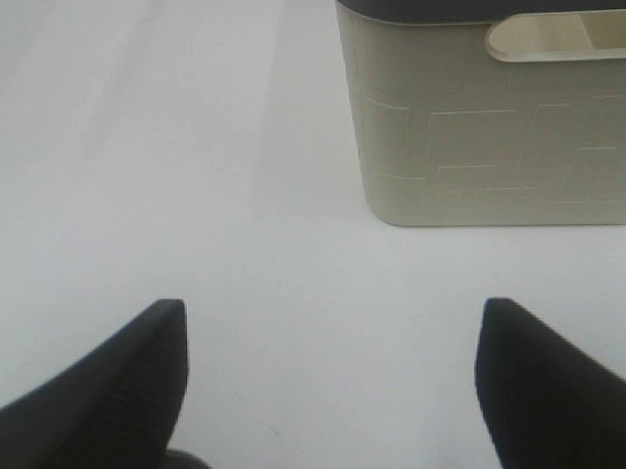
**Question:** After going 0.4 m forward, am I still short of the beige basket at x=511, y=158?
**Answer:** No

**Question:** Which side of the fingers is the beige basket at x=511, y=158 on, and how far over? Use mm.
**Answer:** Right 120 mm

